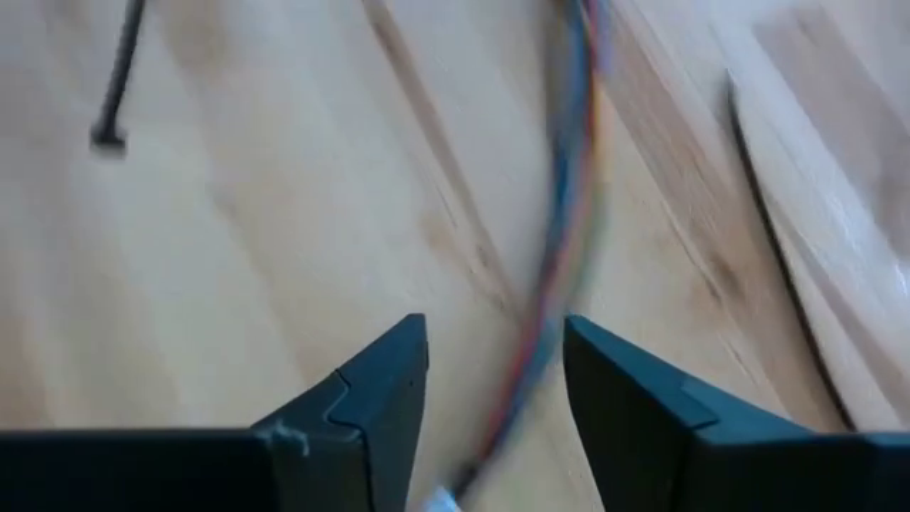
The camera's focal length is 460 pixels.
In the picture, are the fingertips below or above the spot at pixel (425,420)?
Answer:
above
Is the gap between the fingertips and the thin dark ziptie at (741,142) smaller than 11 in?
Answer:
yep
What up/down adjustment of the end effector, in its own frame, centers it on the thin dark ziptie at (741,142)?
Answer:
up: 1.2 in
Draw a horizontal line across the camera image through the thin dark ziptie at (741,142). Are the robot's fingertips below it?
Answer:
yep
